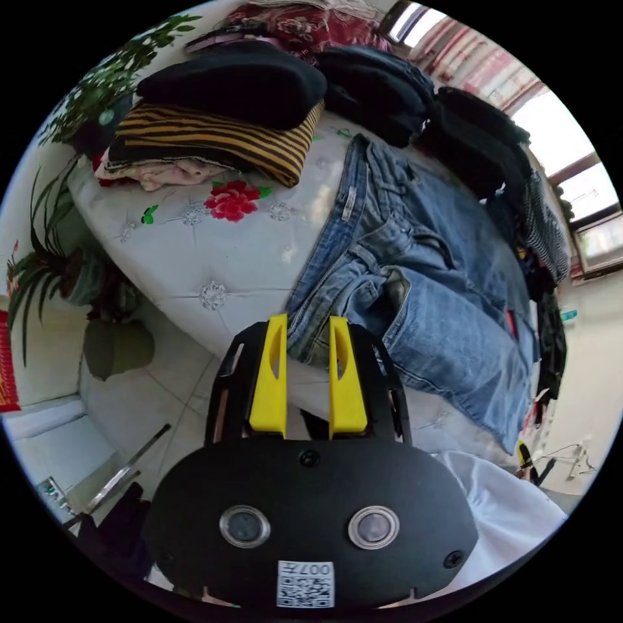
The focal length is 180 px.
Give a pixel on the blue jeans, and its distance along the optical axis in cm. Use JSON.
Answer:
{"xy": [415, 272], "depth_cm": 19.8}

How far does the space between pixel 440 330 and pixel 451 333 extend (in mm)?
23

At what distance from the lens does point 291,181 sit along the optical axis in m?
0.213

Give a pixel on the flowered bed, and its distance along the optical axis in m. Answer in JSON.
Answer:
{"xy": [195, 272], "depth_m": 0.183}

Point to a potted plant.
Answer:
(58, 272)

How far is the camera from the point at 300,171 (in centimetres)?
20.7

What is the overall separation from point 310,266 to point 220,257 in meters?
0.108

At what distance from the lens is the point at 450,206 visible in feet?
0.944

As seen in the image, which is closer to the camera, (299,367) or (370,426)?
(370,426)

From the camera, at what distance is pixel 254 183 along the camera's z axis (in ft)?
0.704

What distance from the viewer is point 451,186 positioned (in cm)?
30.5

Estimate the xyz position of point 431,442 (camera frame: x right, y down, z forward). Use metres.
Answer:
(0.202, 0.216, 0.229)

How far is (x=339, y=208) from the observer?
0.232m

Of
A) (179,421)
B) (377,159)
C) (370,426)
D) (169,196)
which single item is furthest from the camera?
(179,421)

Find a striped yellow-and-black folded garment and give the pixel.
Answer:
(214, 139)

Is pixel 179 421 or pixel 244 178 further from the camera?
pixel 179 421

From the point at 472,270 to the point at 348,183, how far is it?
0.952 feet

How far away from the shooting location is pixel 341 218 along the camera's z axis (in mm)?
230

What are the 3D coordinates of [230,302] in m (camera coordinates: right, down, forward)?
(-0.092, -0.017, 0.189)

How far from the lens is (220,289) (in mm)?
188

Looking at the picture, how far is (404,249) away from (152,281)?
1.080ft
